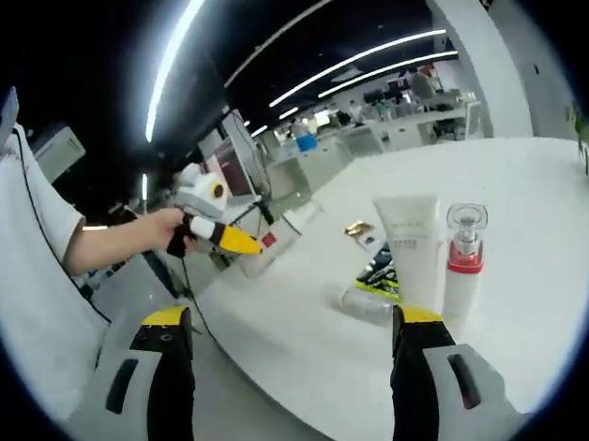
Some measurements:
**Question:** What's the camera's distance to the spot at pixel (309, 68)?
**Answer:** I'd say 3.56 m.

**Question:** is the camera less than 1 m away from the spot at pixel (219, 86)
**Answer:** Yes

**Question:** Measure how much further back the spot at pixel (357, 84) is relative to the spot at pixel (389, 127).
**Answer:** The spot at pixel (357, 84) is 2.19 m farther back.

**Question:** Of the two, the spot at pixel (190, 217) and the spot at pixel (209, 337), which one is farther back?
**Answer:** That would be the spot at pixel (209, 337).

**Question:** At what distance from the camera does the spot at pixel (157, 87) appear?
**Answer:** I'd estimate 1.58 m.

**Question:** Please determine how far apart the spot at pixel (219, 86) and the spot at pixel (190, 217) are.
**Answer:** 0.43 m

